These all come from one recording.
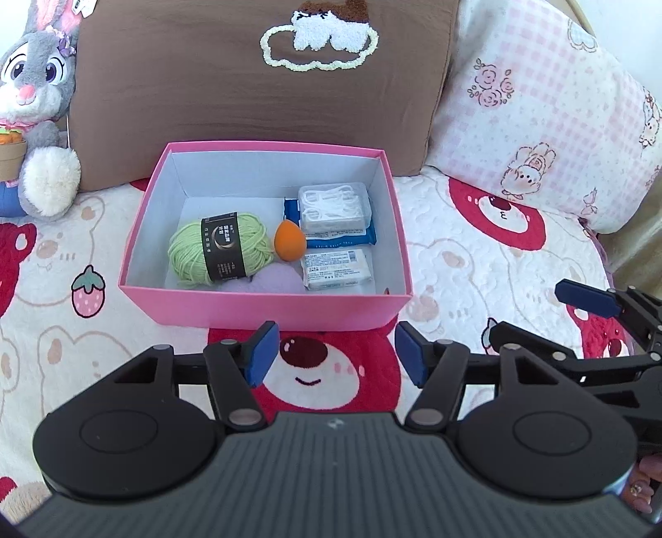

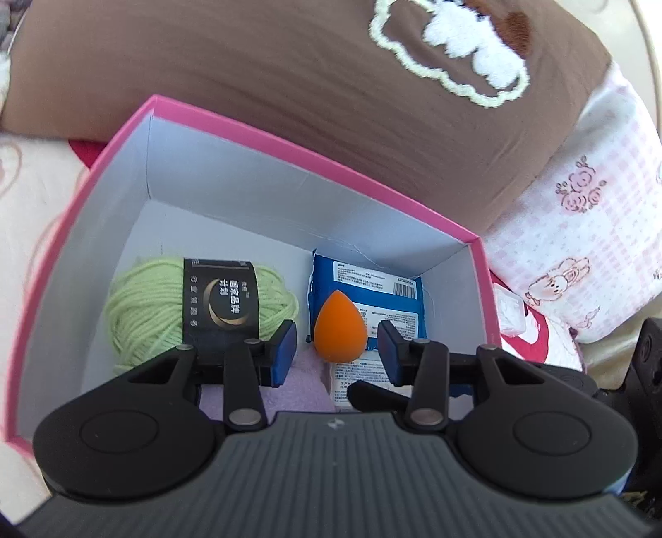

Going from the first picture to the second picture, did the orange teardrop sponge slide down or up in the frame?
down
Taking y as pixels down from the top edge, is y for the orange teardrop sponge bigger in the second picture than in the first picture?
yes
